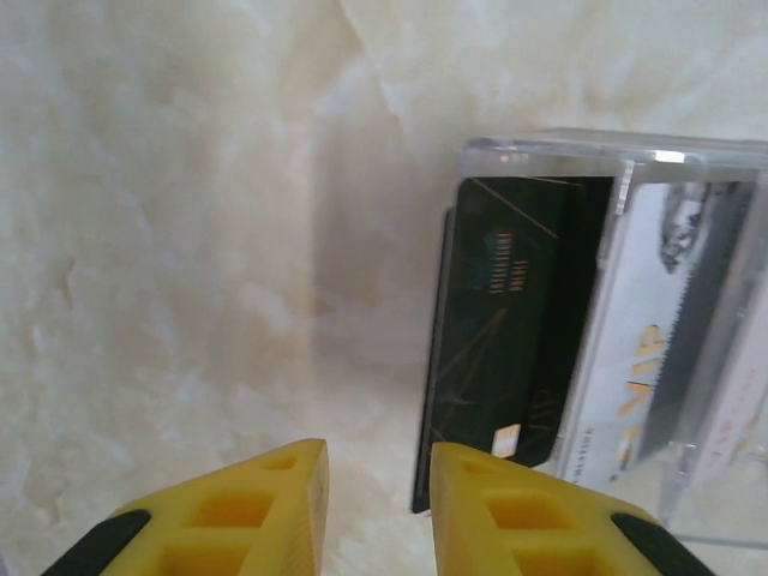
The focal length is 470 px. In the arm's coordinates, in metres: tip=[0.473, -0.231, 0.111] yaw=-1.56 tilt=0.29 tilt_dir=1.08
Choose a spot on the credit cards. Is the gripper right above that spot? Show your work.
Credit cards: pixel (505, 324)
Going straight down, the gripper lands at: (405, 401)
Offset right in the picture ≈ 0.022 m
Offset up in the picture ≈ 0.018 m
Picture right, in the arm's axes = (cos(yaw), sin(yaw)) = (cos(-1.56), sin(-1.56)) = (0.011, -1.000)
Picture up, in the arm's axes = (-sin(yaw), cos(yaw)) = (1.000, 0.011)
Move = offset right × picture right + offset up × picture up = 0.022 × (0.011, -1.000) + 0.018 × (1.000, 0.011) = (0.018, -0.022) m
Target = tip + move = (0.473, -0.231) + (0.018, -0.022) = (0.491, -0.253) m
Length of the move = √(0.018² + (-0.022)²) = 0.028 m
Lined up (within 0.02 m)? 0.028 ≥ 0.02, so no
